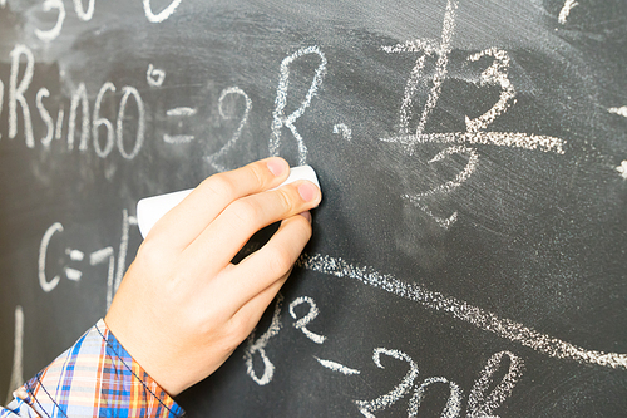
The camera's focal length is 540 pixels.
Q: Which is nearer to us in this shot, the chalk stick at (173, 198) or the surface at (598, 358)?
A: The surface at (598, 358).
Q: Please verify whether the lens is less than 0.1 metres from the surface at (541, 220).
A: No.
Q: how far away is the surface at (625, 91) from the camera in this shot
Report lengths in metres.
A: Around 0.229 metres.
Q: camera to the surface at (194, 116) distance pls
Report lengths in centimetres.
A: Around 36.3 centimetres.
